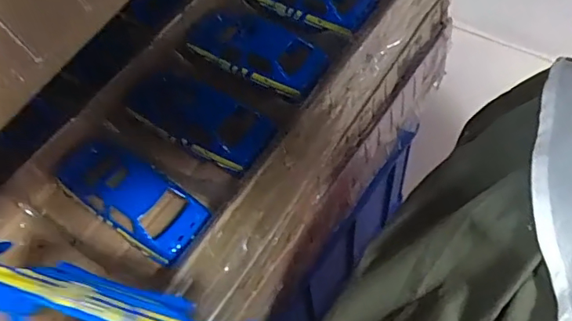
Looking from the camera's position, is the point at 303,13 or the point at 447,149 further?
the point at 447,149

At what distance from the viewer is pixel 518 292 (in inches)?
10.56

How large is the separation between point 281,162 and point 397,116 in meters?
0.32

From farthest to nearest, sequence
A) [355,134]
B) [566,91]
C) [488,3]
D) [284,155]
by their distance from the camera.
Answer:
[488,3], [355,134], [284,155], [566,91]

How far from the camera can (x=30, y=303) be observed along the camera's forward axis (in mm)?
166

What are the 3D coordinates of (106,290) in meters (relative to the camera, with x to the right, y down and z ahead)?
(-0.062, 0.045, 0.176)

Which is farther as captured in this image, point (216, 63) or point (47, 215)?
point (216, 63)

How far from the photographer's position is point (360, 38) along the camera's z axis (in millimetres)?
414

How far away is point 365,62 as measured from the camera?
1.410 ft

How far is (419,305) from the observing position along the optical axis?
32.7 cm

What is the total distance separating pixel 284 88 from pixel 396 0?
4.79 inches

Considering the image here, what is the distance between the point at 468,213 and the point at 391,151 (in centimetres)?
38.9

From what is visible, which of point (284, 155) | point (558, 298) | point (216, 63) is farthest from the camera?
point (216, 63)

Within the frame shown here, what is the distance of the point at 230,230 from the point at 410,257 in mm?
121

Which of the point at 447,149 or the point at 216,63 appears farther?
the point at 447,149

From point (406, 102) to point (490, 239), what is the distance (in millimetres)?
390

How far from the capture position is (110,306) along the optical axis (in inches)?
6.54

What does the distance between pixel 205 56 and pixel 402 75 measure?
27.8cm

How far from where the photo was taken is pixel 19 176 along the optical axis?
0.37m

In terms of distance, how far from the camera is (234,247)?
36.4 cm

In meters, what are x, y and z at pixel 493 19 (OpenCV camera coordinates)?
(0.485, -0.331, 1.202)

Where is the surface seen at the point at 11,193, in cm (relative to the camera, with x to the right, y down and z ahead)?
(-19.4, 2.4, 36.3)

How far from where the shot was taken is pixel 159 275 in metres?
0.35
